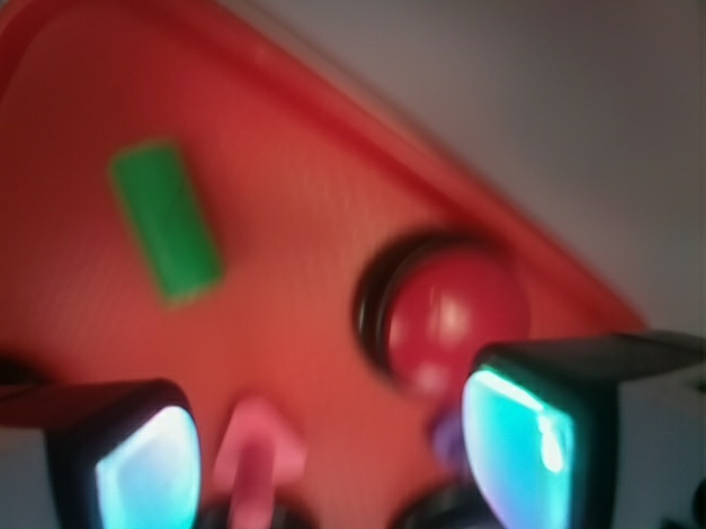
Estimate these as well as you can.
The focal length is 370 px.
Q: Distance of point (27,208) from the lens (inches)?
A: ~5.5 inches
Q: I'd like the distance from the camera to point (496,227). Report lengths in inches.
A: ~6.7 inches
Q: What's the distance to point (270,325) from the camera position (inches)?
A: ~6.5 inches
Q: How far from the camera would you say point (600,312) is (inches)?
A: ~7.5 inches
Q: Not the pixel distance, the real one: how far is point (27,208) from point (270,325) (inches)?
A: ~4.5 inches
